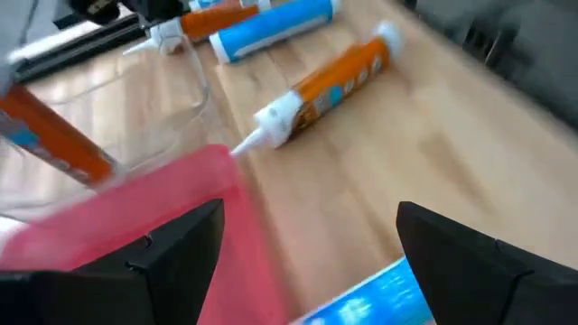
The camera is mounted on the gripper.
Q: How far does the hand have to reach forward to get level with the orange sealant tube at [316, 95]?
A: Approx. 27.8 cm.
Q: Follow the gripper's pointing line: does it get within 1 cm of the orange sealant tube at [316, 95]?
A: No.
